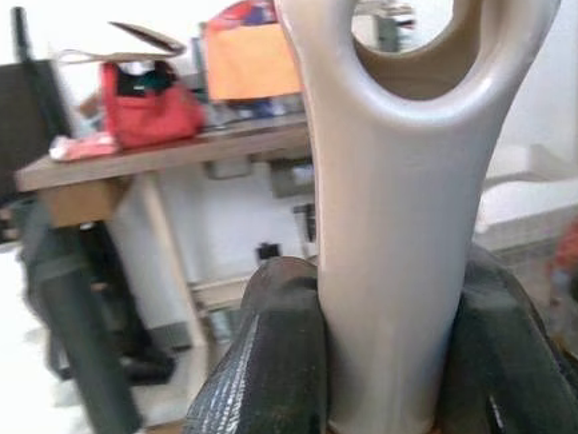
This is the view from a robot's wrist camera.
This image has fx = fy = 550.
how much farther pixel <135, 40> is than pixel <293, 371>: 115cm
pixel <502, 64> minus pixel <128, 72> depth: -117cm
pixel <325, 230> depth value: 7cm
